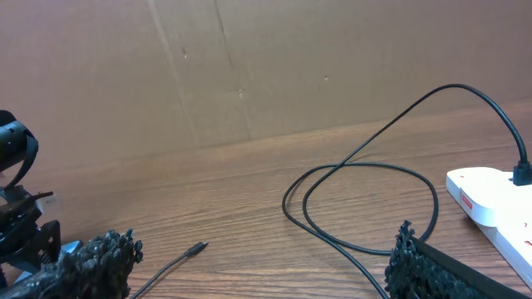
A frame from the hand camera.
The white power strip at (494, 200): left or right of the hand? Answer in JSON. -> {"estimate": "right"}
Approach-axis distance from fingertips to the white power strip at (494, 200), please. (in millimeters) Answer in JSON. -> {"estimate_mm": 143}
